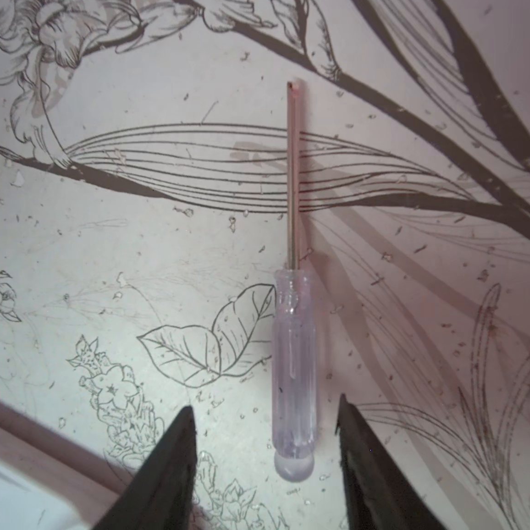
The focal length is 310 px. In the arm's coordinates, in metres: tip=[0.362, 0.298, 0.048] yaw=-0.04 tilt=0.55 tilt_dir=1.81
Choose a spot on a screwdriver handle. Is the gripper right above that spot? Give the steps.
Screwdriver handle: at (293, 361)
Spot straight below the gripper: (277, 380)
Error right in the image ≈ 0.008 m
Error up in the image ≈ 0.008 m
Image right, in the arm's axes = (cos(yaw), sin(yaw)) = (cos(-0.04), sin(-0.04)) = (0.999, -0.040)
Image up, in the arm's axes = (-sin(yaw), cos(yaw)) = (0.040, 0.999)
Move = error right × image right + error up × image up = 0.008 × (0.999, -0.040) + 0.008 × (0.040, 0.999) = (0.008, 0.008) m
New position = tip + move = (0.362, 0.298) + (0.008, 0.008) = (0.370, 0.306) m
Distance to move = √(0.008² + 0.008²) = 0.011 m
Lined up (within 0.02 m)? 0.011 < 0.02, so yes
